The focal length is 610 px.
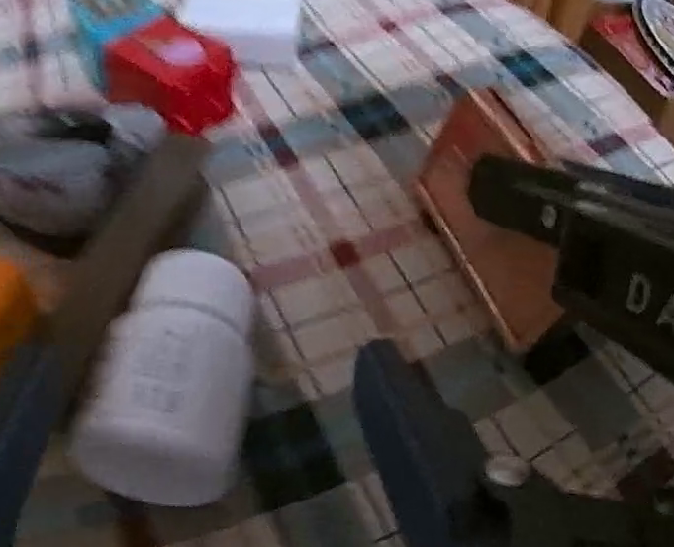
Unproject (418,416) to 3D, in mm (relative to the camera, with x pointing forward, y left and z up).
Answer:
(95, -14, -23)

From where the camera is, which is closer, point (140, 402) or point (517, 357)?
point (140, 402)

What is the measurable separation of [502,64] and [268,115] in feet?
0.368

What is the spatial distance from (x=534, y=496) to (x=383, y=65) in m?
0.212

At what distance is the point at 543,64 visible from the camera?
0.852ft

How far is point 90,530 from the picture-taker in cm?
12.9

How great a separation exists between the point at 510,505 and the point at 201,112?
173 mm

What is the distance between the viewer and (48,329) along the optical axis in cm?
13.6

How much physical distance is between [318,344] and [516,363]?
58 mm

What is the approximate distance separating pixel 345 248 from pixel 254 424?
0.065 meters

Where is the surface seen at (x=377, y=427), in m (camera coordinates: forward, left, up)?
(0.103, -0.008, -0.027)

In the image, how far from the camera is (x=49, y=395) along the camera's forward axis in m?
0.097

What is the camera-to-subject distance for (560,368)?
16.9 cm

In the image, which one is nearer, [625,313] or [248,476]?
[625,313]

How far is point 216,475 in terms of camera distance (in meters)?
0.120

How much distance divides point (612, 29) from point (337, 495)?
929 mm

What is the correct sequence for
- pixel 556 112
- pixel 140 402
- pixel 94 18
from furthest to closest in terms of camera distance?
pixel 556 112, pixel 94 18, pixel 140 402

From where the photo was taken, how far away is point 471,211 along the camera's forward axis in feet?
0.580

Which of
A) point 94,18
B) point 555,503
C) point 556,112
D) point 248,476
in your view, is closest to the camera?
point 555,503

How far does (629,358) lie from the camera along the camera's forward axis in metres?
0.169

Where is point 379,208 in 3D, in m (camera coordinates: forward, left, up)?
(0.203, -0.015, 0.022)

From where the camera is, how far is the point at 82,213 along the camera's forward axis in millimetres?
164

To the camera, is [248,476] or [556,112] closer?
[248,476]
